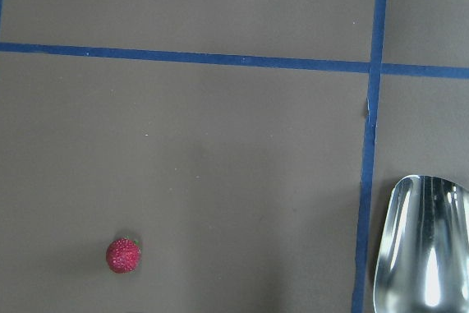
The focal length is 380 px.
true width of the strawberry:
0.031 meters
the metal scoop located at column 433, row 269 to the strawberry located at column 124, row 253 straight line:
0.271 meters
